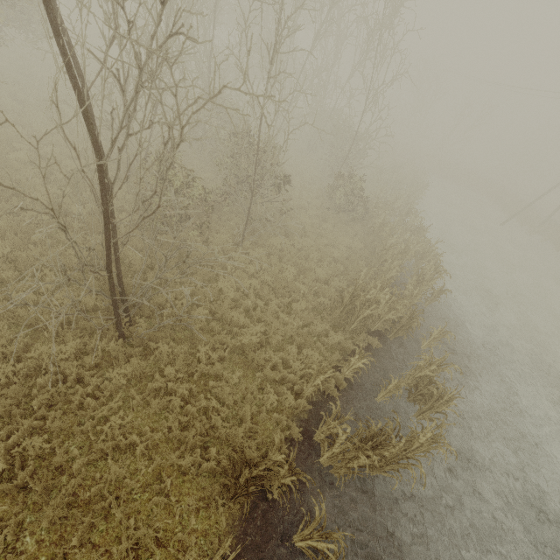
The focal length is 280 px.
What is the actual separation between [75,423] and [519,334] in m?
18.0

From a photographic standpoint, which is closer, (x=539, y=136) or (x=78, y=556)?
(x=78, y=556)

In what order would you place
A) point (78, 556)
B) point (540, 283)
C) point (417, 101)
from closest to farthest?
point (78, 556), point (540, 283), point (417, 101)

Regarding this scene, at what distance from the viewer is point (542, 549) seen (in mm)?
6793

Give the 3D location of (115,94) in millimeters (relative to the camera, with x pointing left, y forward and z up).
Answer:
(10959, 18703, 12362)

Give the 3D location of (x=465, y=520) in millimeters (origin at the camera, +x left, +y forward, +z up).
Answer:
(-4441, 6688, -5737)

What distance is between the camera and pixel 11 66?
16.8m

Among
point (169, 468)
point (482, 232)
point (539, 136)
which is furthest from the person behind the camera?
point (539, 136)

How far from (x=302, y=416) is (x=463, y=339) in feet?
28.6

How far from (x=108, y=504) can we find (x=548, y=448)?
1260 cm

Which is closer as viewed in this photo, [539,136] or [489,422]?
[489,422]

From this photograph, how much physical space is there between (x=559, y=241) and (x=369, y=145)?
28111 millimetres

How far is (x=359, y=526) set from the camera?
5871mm

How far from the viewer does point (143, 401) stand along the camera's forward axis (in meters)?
6.25

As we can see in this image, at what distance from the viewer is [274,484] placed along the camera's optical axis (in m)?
5.72

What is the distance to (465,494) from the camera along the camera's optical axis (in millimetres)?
7137

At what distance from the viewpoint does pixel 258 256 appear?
1071 cm

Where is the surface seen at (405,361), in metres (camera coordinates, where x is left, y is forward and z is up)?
(-4.40, 9.82, -2.87)

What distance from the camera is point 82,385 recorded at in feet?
20.0

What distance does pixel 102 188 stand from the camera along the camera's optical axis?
4.52 metres

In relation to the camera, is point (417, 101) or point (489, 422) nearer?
point (489, 422)

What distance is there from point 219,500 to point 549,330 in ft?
62.2
